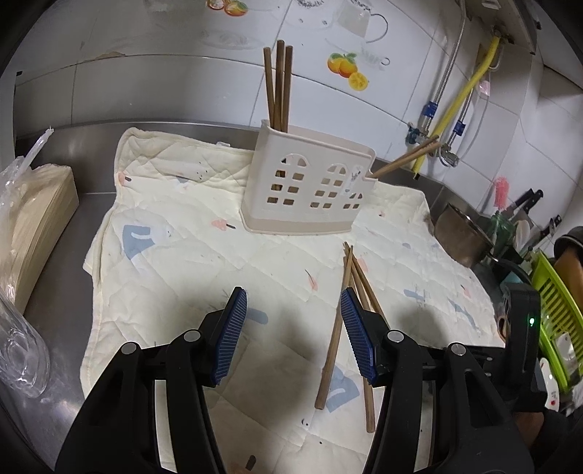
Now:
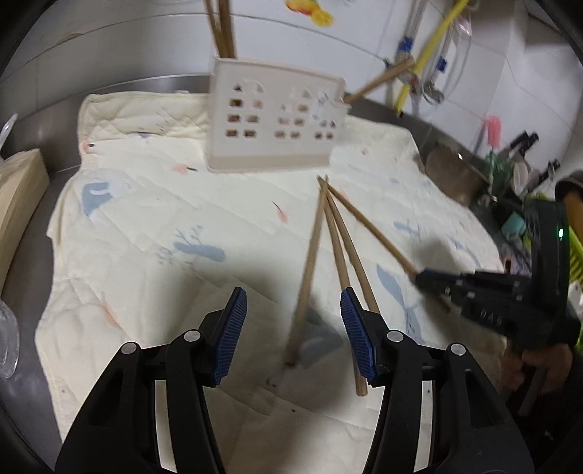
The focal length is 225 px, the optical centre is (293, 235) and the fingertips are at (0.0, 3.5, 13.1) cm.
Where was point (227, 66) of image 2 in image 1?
[277, 138]
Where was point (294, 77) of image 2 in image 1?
[335, 154]
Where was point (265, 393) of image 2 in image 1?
[300, 430]
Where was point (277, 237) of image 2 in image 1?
[309, 304]
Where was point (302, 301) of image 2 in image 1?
[330, 359]
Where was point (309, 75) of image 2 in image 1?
[348, 152]
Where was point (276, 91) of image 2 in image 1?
[318, 166]
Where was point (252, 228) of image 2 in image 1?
[288, 294]
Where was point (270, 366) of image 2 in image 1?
[305, 410]
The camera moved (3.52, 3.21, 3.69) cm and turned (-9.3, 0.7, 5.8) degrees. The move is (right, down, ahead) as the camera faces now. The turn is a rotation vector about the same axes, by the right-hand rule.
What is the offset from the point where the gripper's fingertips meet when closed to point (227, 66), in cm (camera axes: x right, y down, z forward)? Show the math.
In image 1: (277, 138)
Lens distortion: too large to triangulate
Depth by eye ≈ 17.3 cm
Right of the camera ≈ -6.7 cm
Down from the camera ≈ -17.2 cm
Offset = (right, down, depth) - fingertips = (-6.7, -17.2, 17.3) - (0.0, 3.5, 13.1) = (-6.7, -20.7, 4.2) cm
Between the fingers? no
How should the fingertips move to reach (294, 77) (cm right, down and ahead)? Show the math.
In image 1: (335, 154)
Lens distortion: too large to triangulate
Depth by eye ≈ 20.7 cm
Right of the camera ≈ 0.1 cm
Down from the camera ≈ -17.8 cm
Offset = (right, down, depth) - fingertips = (0.1, -17.8, 20.7) - (0.0, 3.5, 13.1) = (0.1, -21.3, 7.6) cm
Between the fingers? no
